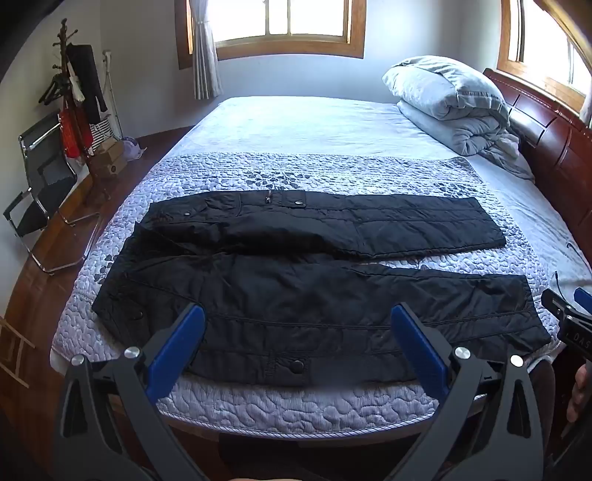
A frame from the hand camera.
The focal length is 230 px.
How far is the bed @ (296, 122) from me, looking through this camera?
about 95.1 cm
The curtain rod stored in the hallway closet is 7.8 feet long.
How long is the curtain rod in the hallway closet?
The curtain rod in the hallway closet is 7.8 feet long.
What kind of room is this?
A bedroom
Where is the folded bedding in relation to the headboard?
The folded bedding is on the bed, next to the headboard.
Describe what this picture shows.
Robot grippers with blue fingers are in front of a large bed with a pair of black padded trousers laid out on it, in a room with windows, a chair and a coat stand.
